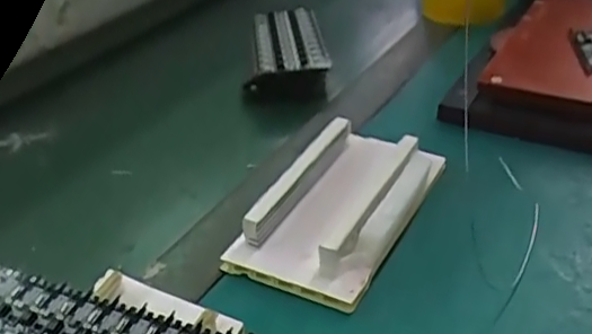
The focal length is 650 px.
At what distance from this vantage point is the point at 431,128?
596 millimetres

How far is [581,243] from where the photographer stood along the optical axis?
1.405ft

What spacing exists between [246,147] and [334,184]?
5.01 inches

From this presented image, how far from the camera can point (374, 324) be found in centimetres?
37.6

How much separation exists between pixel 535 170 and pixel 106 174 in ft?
1.150

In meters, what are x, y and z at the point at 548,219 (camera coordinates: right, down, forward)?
(0.173, 0.036, 0.447)

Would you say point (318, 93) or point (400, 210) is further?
point (318, 93)

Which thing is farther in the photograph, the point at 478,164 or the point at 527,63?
the point at 527,63

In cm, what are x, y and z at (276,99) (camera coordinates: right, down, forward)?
(-1.9, -6.5, 63.0)

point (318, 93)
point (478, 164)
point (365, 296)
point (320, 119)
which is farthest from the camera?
point (318, 93)

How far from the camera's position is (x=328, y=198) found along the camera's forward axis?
459 millimetres

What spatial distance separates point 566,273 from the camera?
1.346 feet

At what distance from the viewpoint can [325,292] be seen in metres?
0.388

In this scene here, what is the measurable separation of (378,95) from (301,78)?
0.113m

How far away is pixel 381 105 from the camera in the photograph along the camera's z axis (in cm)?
67.1

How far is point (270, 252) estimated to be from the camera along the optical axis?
0.415 meters

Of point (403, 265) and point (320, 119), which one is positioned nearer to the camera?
point (403, 265)

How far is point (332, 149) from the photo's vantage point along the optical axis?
48.8cm

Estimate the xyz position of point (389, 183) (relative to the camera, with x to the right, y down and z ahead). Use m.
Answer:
(0.063, 0.011, 0.440)

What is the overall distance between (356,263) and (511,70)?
0.404 m

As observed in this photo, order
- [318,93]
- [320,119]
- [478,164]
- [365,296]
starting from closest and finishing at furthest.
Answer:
[365,296], [478,164], [320,119], [318,93]

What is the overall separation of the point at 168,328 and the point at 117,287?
88 mm

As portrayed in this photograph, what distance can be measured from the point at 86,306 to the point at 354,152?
25.1cm
